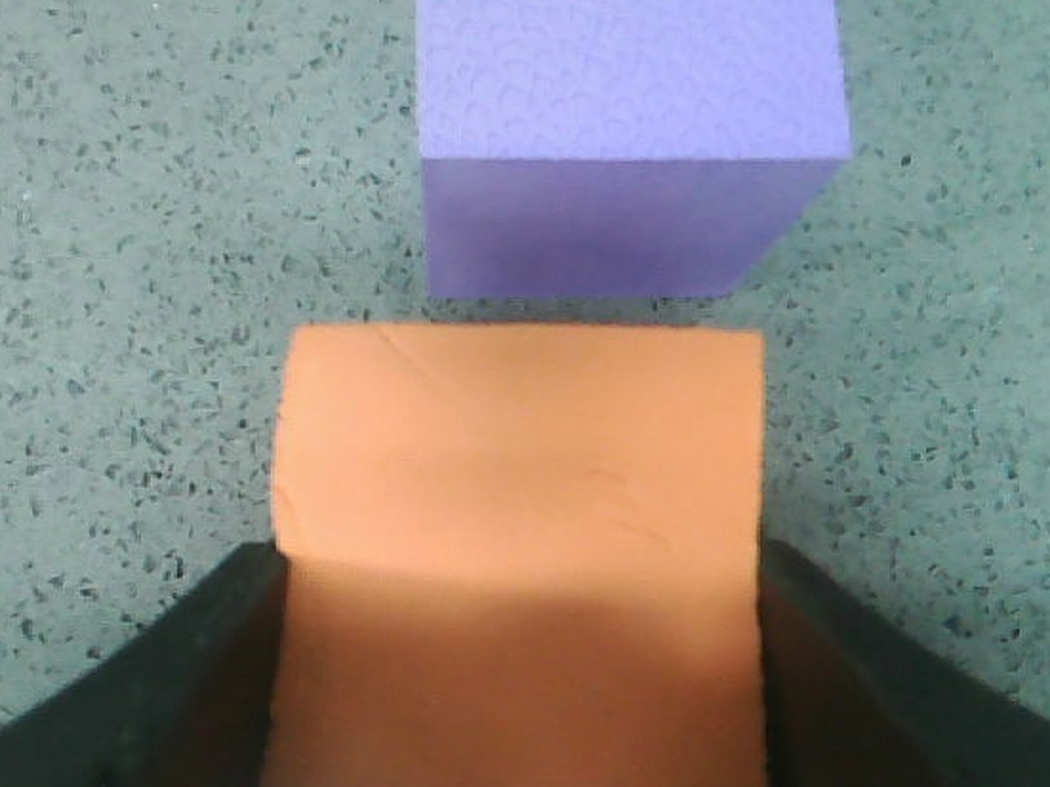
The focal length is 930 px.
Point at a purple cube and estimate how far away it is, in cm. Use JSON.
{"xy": [629, 130], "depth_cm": 12.9}
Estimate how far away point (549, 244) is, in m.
0.156
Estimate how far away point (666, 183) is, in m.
0.136
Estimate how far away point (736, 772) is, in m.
0.103
